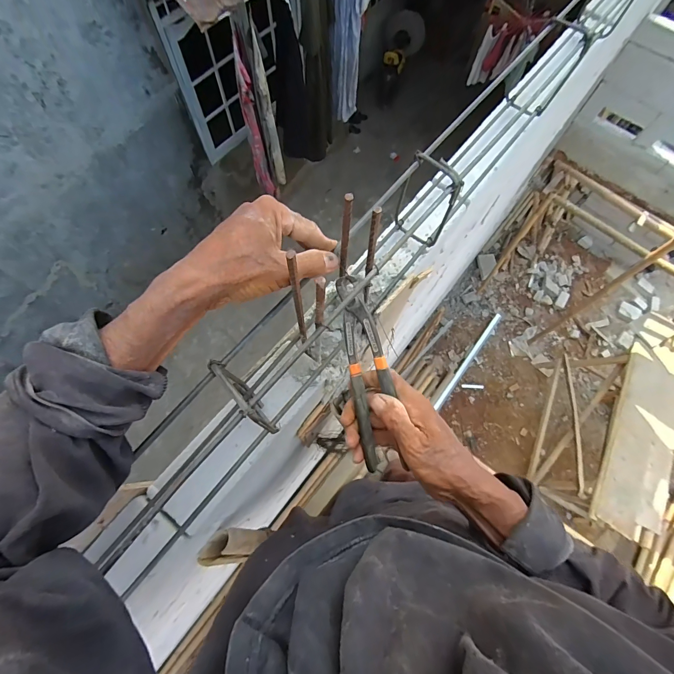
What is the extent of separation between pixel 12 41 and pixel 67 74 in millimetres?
231

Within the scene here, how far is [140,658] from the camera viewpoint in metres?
0.23

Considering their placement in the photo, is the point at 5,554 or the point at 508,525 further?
the point at 508,525

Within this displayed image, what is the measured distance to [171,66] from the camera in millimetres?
2140

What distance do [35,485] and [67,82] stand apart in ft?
8.02

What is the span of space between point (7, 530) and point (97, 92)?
2.55 metres

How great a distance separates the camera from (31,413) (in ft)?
0.68

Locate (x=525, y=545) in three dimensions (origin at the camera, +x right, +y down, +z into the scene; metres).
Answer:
(0.178, 0.197, 0.326)

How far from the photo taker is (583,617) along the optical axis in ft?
0.64

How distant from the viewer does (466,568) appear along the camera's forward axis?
25.0cm

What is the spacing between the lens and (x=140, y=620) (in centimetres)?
55.6

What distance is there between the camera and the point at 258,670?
197 mm

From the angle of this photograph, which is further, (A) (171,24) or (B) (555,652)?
(A) (171,24)

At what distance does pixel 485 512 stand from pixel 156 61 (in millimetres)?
2790

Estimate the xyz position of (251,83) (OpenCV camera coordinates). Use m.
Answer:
(-0.477, -1.406, 1.913)

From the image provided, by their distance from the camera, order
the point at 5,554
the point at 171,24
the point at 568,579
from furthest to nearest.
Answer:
1. the point at 171,24
2. the point at 568,579
3. the point at 5,554

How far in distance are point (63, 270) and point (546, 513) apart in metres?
2.90

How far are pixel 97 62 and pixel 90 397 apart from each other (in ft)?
8.18

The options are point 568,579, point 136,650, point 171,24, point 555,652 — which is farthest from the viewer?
point 171,24

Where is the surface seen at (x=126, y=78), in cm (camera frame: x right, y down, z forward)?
(-122.3, -150.2, 200.4)

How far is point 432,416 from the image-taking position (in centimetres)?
34.9

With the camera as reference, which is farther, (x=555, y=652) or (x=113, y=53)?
(x=113, y=53)

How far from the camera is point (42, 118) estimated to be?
1.80m
